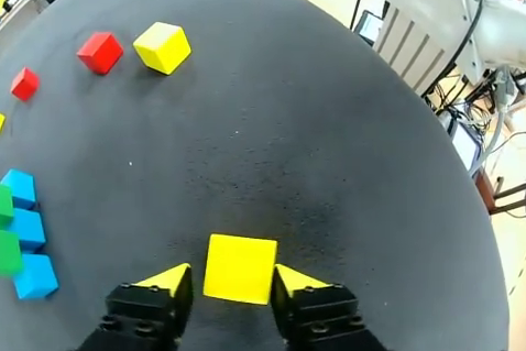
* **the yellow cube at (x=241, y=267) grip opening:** 2.8 centimetres
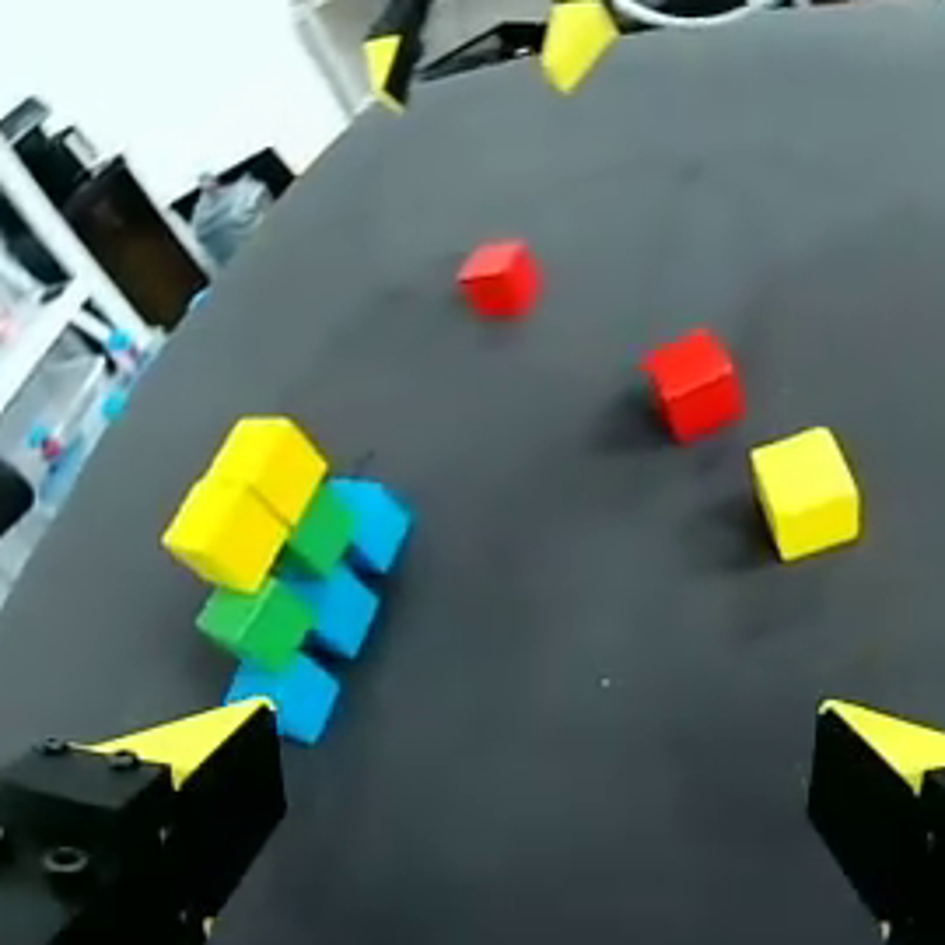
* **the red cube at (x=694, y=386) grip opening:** 3.6 centimetres
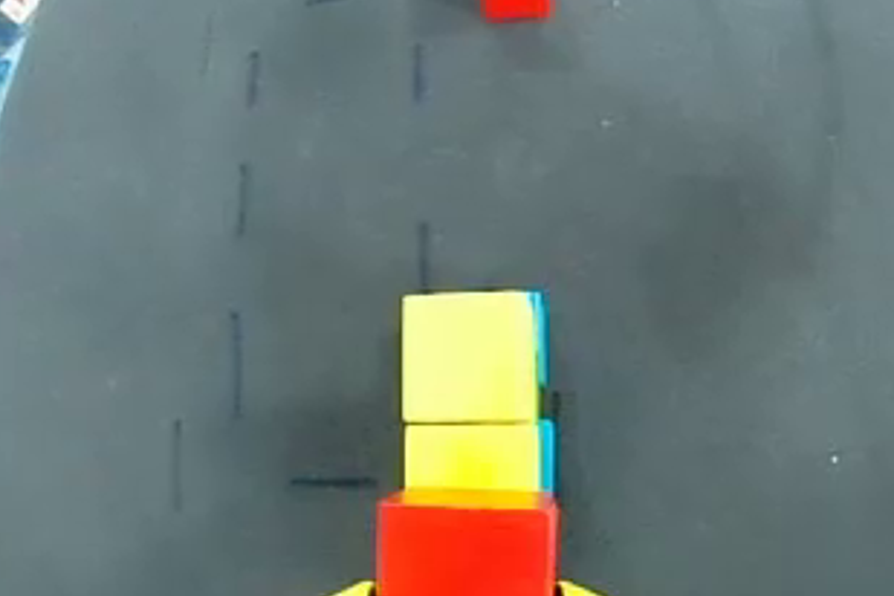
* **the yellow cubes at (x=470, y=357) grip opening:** 3.4 centimetres
